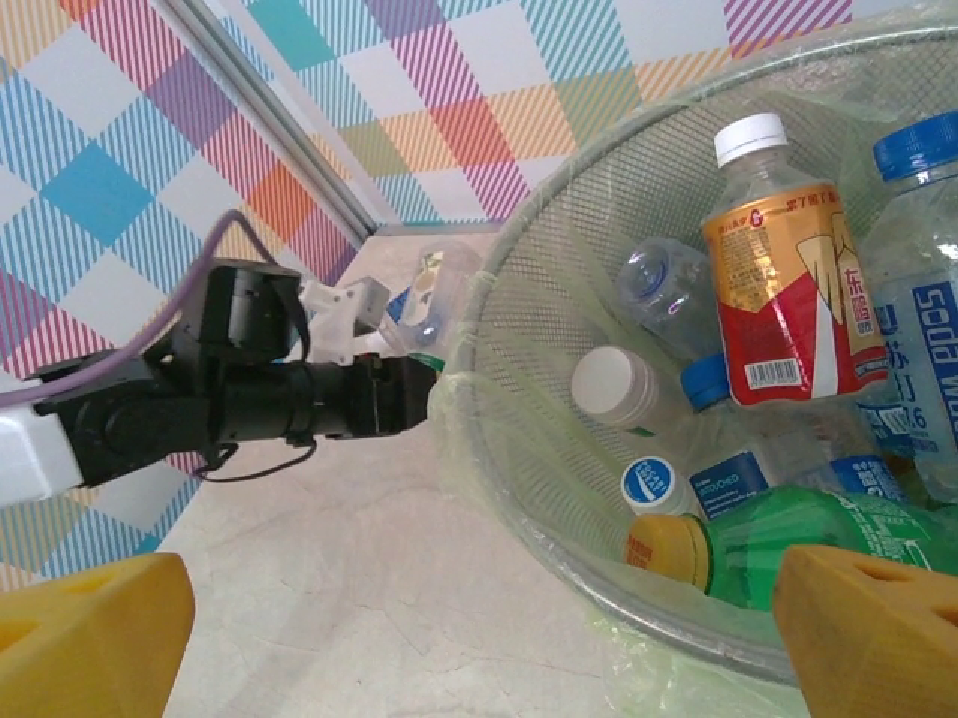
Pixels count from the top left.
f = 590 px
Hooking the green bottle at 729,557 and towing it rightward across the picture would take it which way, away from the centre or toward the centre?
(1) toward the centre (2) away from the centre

(2) away from the centre

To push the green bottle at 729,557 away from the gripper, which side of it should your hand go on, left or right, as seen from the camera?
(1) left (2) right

(1) left

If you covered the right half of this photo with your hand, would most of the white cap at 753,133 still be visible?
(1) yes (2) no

(2) no

